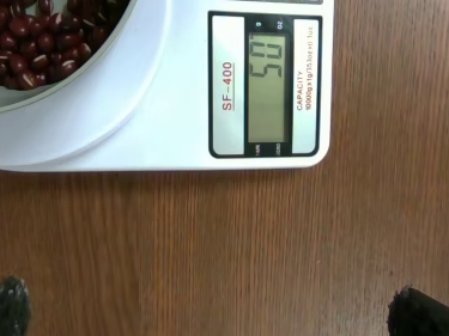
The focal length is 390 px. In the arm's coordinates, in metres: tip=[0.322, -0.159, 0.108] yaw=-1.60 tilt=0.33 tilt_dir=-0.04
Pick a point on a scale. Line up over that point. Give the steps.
Scale: pixel (200, 95)
Spot straight below the gripper: (213, 204)
Gap right in the image: about -0.007 m
Gap up in the image: about 0.058 m
Image right, in the arm's axes = (cos(yaw), sin(yaw)) = (cos(-1.60), sin(-1.60)) = (-0.029, -1.000)
Image up, in the arm's axes = (-sin(yaw), cos(yaw)) = (1.000, -0.029)
Move = gap right * image right + gap up * image up = -0.007 * (-0.029, -1.000) + 0.058 * (1.000, -0.029) = (0.058, 0.005) m
New position = tip + move = (0.322, -0.159) + (0.058, 0.005) = (0.380, -0.154) m
Length of the move = sqrt(0.058^2 + 0.005^2) = 0.058 m
Lined up before the move (within 0.02 m)? 0.058 >= 0.02, so no
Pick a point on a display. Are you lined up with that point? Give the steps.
Display: pixel (267, 71)
Spot straight below the gripper: (213, 204)
Gap right in the image: about 0.025 m
Gap up in the image: about 0.070 m
Image right, in the arm's axes = (cos(yaw), sin(yaw)) = (cos(-1.60), sin(-1.60)) = (-0.029, -1.000)
Image up, in the arm's axes = (-sin(yaw), cos(yaw)) = (1.000, -0.029)
Move = gap right * image right + gap up * image up = 0.025 * (-0.029, -1.000) + 0.070 * (1.000, -0.029) = (0.069, -0.027) m
New position = tip + move = (0.322, -0.159) + (0.069, -0.027) = (0.391, -0.186) m
Length of the move = sqrt(0.069^2 + (-0.027)^2) = 0.074 m
Lined up (within 0.02 m)? 0.074 >= 0.02, so no
